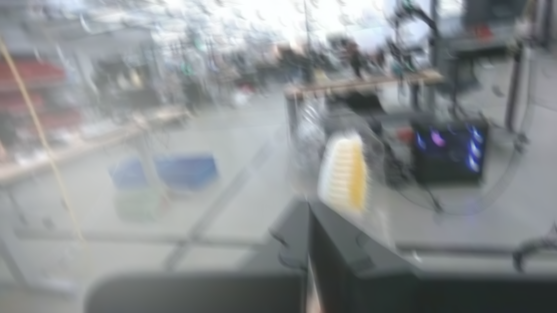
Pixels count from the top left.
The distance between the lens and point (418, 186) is two hundred twenty centimetres.
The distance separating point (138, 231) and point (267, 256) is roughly two hundred forty centimetres.
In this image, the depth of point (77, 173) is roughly three hundred sixty-eight centimetres.
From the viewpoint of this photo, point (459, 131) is two hundred three centimetres away.
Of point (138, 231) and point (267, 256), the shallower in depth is point (267, 256).
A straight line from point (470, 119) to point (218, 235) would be two hundred three centimetres long.
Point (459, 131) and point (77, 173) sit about four hundred thirty-two centimetres from each other.
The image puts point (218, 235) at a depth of one hundred ninety-five centimetres.
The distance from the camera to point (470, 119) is two hundred ten centimetres.
